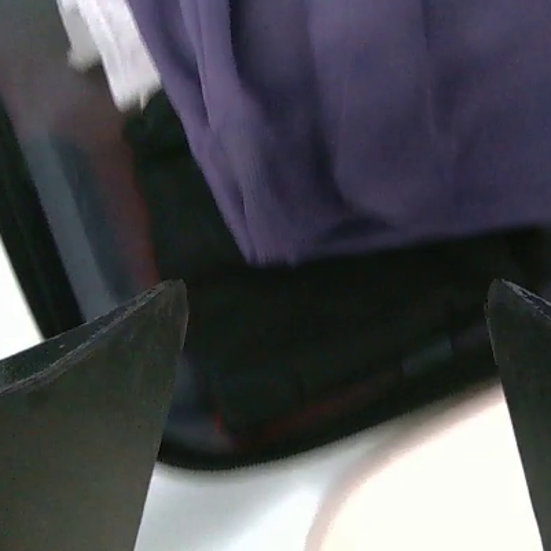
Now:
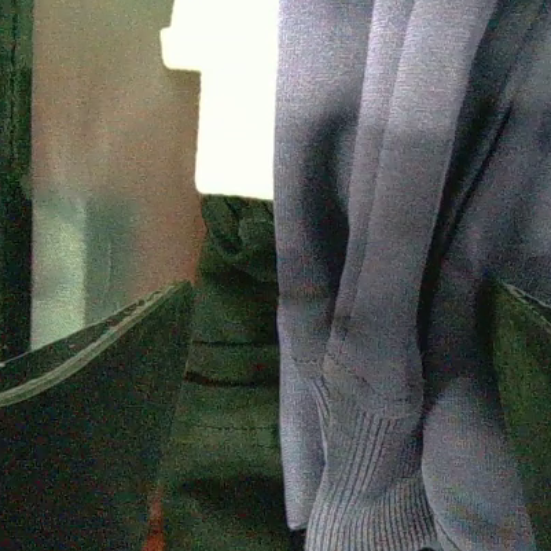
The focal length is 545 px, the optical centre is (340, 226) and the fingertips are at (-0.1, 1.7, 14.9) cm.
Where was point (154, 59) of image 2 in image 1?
[69, 70]
